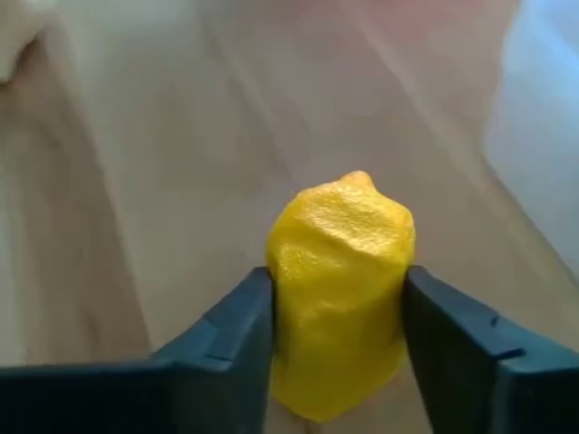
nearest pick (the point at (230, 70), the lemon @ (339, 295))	The lemon @ (339, 295).
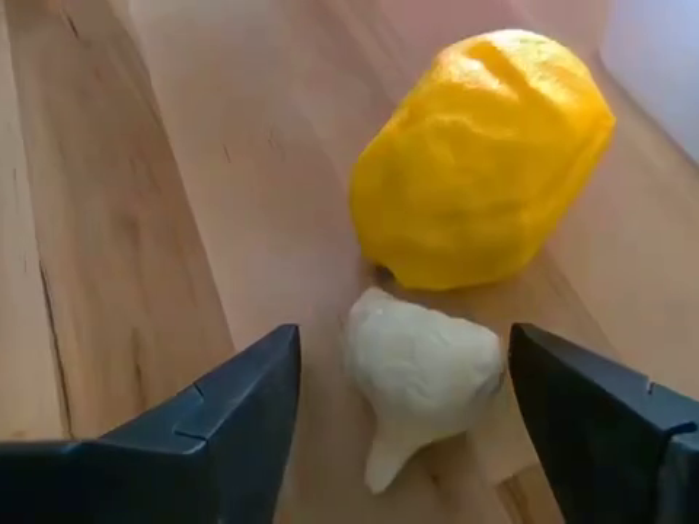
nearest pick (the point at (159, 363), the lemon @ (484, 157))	The lemon @ (484, 157).
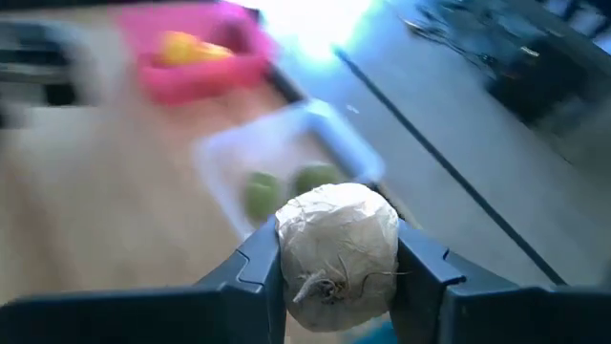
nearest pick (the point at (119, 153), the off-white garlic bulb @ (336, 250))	The off-white garlic bulb @ (336, 250).
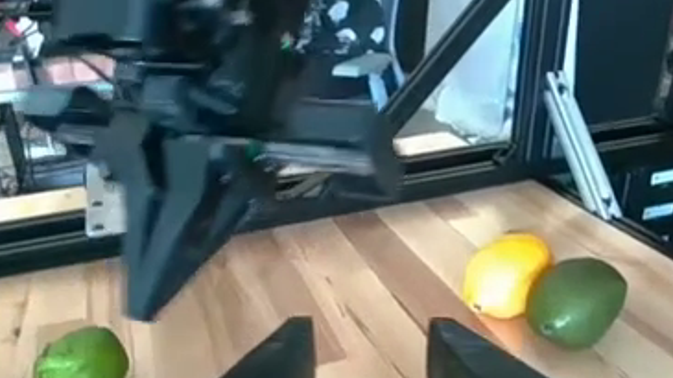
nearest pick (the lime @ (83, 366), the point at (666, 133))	The lime @ (83, 366).
